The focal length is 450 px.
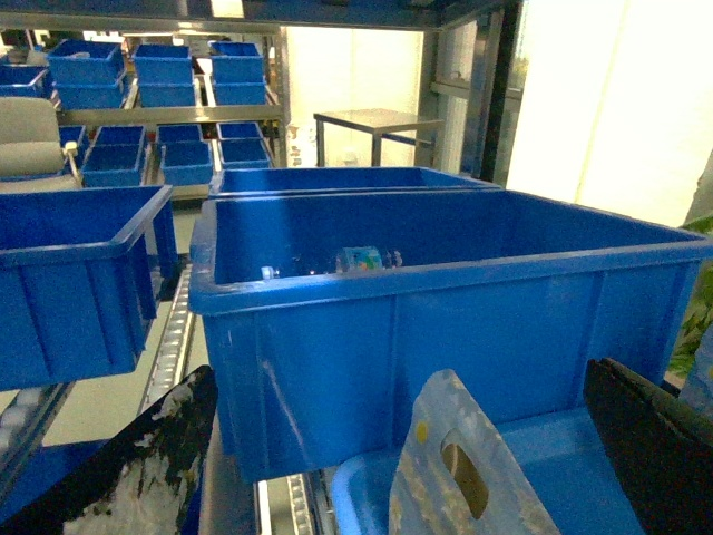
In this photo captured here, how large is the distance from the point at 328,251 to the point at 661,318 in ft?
1.362

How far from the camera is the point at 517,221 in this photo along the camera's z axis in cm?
69.6

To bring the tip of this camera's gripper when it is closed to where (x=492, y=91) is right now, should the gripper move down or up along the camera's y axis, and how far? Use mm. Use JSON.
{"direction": "up", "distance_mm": 356}

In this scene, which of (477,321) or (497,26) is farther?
(497,26)

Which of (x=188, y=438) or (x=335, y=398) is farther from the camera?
(x=335, y=398)

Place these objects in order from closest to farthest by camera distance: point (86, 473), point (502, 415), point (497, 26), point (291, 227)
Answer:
point (86, 473) → point (502, 415) → point (291, 227) → point (497, 26)

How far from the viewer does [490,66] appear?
2.643ft

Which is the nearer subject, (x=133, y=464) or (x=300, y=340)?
(x=133, y=464)

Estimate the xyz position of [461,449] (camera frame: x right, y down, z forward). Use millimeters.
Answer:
(45, 84, 214)

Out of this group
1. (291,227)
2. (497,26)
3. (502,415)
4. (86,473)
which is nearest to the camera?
(86,473)

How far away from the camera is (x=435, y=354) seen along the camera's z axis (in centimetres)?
34.9

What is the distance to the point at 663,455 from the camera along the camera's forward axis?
0.078 m

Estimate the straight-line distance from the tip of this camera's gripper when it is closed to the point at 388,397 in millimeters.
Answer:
260

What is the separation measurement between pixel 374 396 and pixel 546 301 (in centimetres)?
16.0

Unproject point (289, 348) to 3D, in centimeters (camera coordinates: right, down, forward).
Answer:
(-5.4, 5.1, 30.9)

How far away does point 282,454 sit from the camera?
13.43 inches

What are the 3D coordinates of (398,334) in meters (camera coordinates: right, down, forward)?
(0.023, 0.045, 0.332)

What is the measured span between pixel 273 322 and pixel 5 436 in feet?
1.196

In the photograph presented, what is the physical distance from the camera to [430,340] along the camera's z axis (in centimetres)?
34.3

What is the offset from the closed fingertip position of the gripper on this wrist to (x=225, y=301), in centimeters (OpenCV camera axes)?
(-9.5, -0.6, 17.6)

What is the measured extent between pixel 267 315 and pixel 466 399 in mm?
138

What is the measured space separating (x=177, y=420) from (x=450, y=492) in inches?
6.74

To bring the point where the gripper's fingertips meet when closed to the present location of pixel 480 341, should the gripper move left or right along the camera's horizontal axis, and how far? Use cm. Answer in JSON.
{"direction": "right", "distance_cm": 8.2}

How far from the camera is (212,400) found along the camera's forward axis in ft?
0.320

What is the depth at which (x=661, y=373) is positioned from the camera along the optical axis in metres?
0.458

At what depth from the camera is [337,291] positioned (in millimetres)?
298

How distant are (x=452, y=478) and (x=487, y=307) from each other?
0.162 meters
